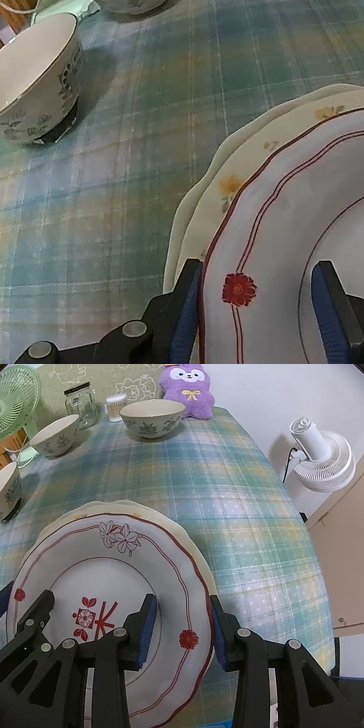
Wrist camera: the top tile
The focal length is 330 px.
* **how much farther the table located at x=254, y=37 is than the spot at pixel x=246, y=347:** 16.4 centimetres.
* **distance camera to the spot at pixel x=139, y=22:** 33.6 centimetres.
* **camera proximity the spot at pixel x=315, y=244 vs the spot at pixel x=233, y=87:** The spot at pixel x=315, y=244.
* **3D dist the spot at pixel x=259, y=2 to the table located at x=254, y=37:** 6.6 centimetres.
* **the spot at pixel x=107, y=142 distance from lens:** 24.9 centimetres.
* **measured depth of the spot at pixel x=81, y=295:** 19.2 centimetres.
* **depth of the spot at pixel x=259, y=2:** 29.1 centimetres.
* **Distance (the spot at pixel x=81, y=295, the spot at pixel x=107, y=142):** 11.6 centimetres.
